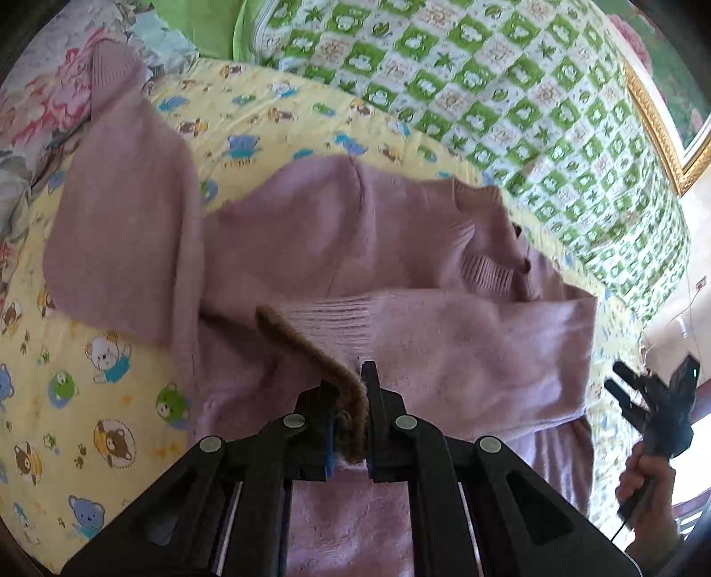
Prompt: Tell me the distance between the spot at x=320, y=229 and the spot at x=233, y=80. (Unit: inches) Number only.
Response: 9.3

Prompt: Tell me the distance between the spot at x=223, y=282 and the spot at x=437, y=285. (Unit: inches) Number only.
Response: 6.1

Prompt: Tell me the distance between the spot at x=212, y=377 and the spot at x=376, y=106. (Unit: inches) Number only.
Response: 13.3

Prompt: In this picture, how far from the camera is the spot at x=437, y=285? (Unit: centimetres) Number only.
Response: 20.6

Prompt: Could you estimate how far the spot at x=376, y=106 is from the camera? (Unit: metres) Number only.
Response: 0.281

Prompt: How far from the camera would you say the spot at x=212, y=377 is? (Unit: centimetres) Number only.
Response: 13.5

